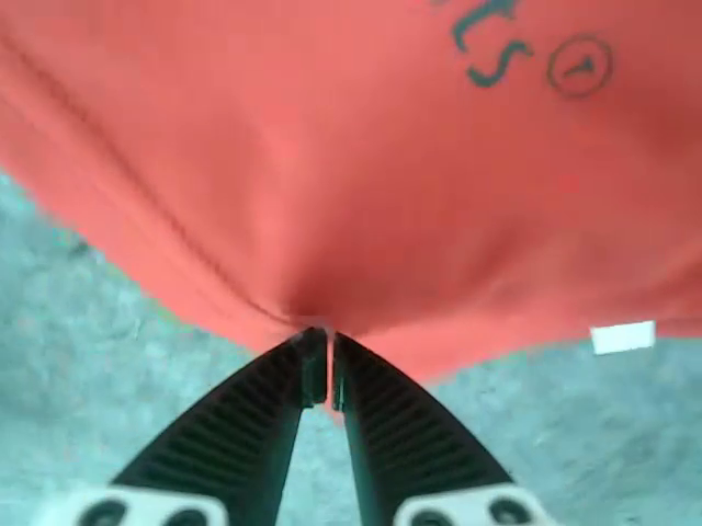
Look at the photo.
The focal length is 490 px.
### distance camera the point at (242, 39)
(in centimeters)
11

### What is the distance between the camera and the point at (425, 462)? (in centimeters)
9

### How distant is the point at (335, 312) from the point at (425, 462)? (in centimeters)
7

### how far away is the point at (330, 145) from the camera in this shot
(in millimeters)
121

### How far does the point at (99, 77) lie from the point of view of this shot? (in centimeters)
11

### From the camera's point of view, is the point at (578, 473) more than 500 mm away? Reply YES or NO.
NO

